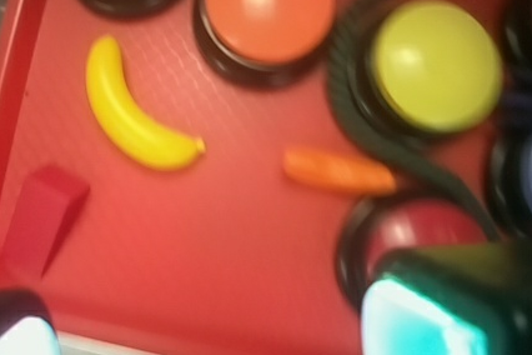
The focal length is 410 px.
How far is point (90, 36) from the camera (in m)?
0.252
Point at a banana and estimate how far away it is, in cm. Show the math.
Pixel: (160, 148)
Endpoints: (88, 61), (180, 168)
Span in the image = √((180 - 88)² + (168 - 61)²) = 141 px
Physical span ≈ 8.1 cm
Distance from the camera = focal length × physical span / span in the image = 410 × 8.1 / 141 = 23.6 cm
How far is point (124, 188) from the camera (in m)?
0.245
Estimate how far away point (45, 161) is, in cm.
24.6
